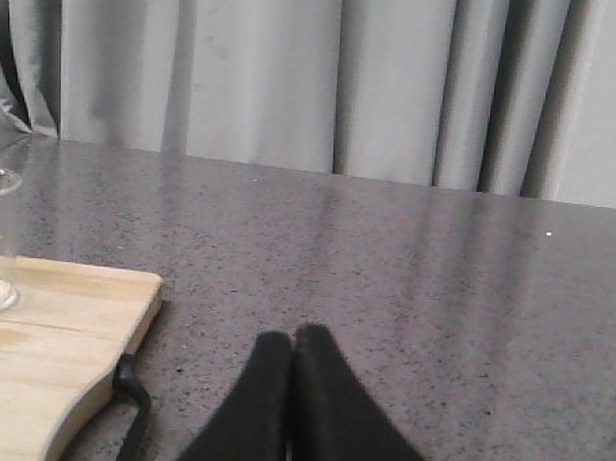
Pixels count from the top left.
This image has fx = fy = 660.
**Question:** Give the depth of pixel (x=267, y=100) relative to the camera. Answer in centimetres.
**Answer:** Somewhere near 69.2 cm.

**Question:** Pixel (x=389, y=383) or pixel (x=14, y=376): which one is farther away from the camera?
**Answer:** I'd go with pixel (x=389, y=383).

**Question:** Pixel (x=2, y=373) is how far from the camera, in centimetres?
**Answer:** Somewhere near 27.1 cm.

